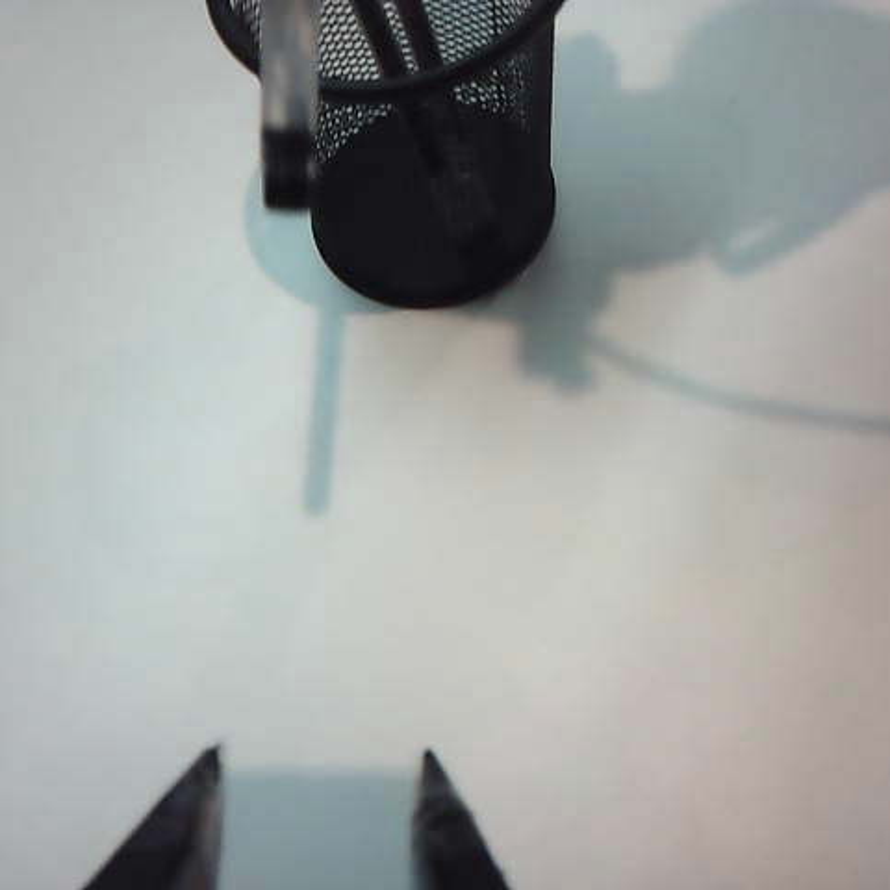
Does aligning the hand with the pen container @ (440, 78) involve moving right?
yes
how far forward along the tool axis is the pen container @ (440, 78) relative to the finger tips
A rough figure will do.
14 centimetres
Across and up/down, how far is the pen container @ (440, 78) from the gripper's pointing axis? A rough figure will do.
right: 2 centimetres, then up: 6 centimetres
